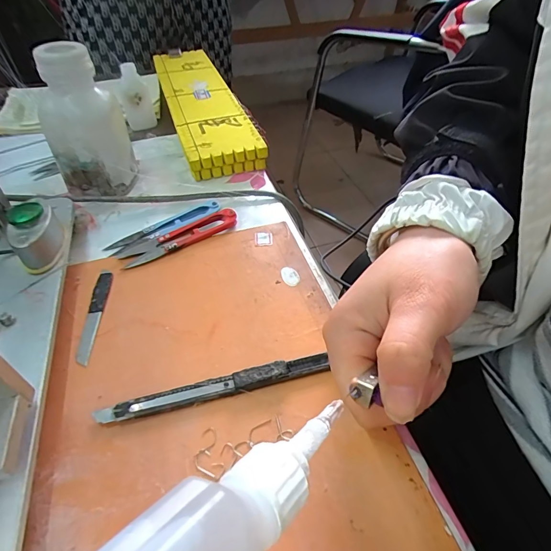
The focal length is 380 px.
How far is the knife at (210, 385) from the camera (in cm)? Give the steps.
Opposite edges: (96, 420), (327, 358)
Physical size parallel to the image plane ≈ 13.8 cm
Apparent size = √((327 − 96)² + (420 − 358)²) = 239 px
Distance = focal length × physical size / apparent size = 380 × 13.8 / 239 = 21.9 cm
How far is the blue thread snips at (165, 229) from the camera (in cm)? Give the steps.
Opposite edges: (103, 251), (218, 202)
Physical size parallel to the image plane ≈ 10.7 cm
Apparent size = √((218 − 103)² + (251 − 202)²) = 125 px
Distance = focal length × physical size / apparent size = 380 × 10.7 / 125 = 32.5 cm
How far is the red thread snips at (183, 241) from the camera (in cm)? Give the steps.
Opposite edges: (118, 259), (234, 210)
Physical size parallel to the image plane ≈ 10.4 cm
Apparent size = √((234 − 118)² + (259 − 210)²) = 126 px
Distance = focal length × physical size / apparent size = 380 × 10.4 / 126 = 31.4 cm
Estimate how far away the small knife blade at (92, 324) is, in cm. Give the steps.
Opposite edges: (106, 271), (80, 365)
Physical size parallel to the image plane ≈ 6.7 cm
Apparent size = √((106 − 80)² + (365 − 271)²) = 98 px
Distance = focal length × physical size / apparent size = 380 × 6.7 / 98 = 26.0 cm
